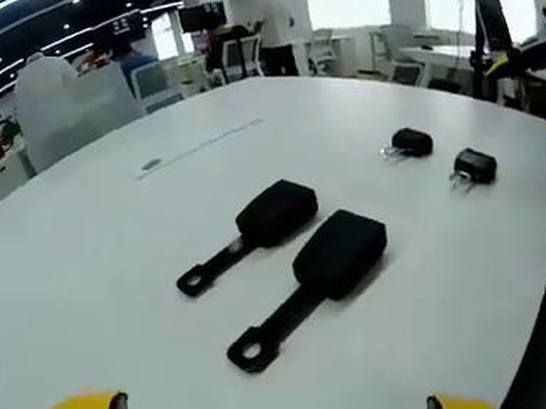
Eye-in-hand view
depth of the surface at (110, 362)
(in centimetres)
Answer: Around 20.1 cm.
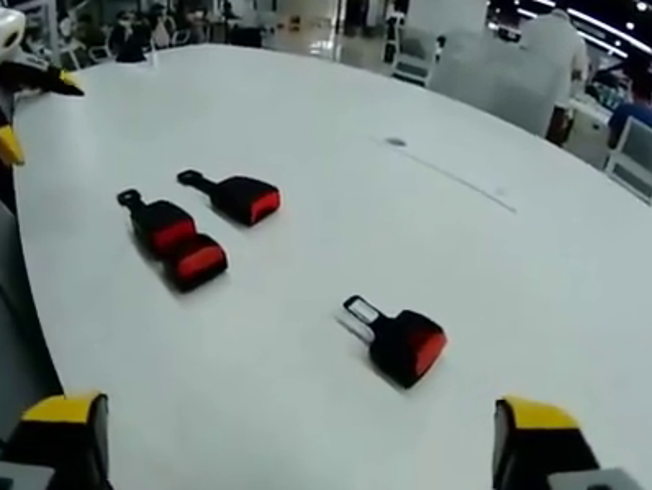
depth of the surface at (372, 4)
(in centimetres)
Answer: Around 446.0 cm.
